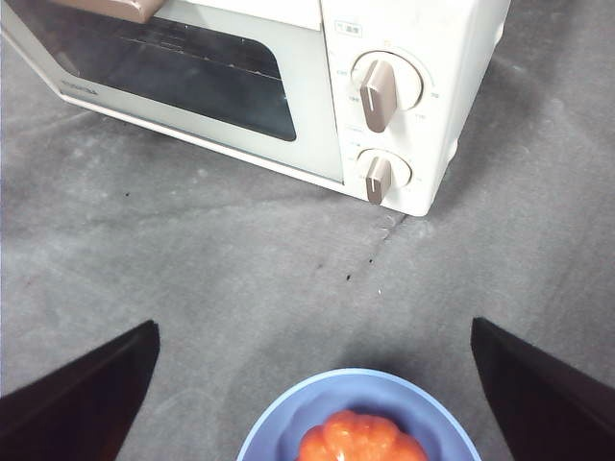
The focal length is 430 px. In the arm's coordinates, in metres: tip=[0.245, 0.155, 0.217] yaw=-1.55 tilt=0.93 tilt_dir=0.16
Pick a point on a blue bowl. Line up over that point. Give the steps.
Blue bowl: pixel (363, 391)
Where the gripper would land: (362, 411)
Offset right in the picture ~ 0.000 m
Offset up in the picture ~ 0.014 m
Picture right, in the arm's axes = (cos(yaw), sin(yaw)) = (cos(-1.55), sin(-1.55)) = (0.021, -1.000)
Picture up, in the arm's axes = (-sin(yaw), cos(yaw)) = (1.000, 0.021)
Move = offset right * picture right + offset up * picture up = 0.000 * (0.021, -1.000) + 0.014 * (1.000, 0.021) = (0.014, 0.000) m
Goal = tip + move = (0.245, 0.155) + (0.014, 0.000) = (0.259, 0.155) m
Length of the move = sqrt(0.014**2 + 0.000**2) = 0.014 m
Lined up before the move (within 0.02 m)? 0.014 < 0.02, so yes
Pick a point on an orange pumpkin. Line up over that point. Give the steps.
Orange pumpkin: pixel (351, 436)
Where the gripper would land: (362, 411)
Offset right in the picture ~ -0.005 m
Offset up in the picture ~ -0.014 m
Picture right, in the arm's axes = (cos(yaw), sin(yaw)) = (cos(-1.55), sin(-1.55)) = (0.021, -1.000)
Picture up, in the arm's axes = (-sin(yaw), cos(yaw)) = (1.000, 0.021)
Move = offset right * picture right + offset up * picture up = -0.005 * (0.021, -1.000) + (-0.014) * (1.000, 0.021) = (-0.014, 0.005) m
Goal = tip + move = (0.245, 0.155) + (-0.014, 0.005) = (0.231, 0.160) m
Length of the move = sqrt((-0.014)**2 + 0.005**2) = 0.015 m
Lined up before the move (within 0.02 m)? 0.015 < 0.02, so yes
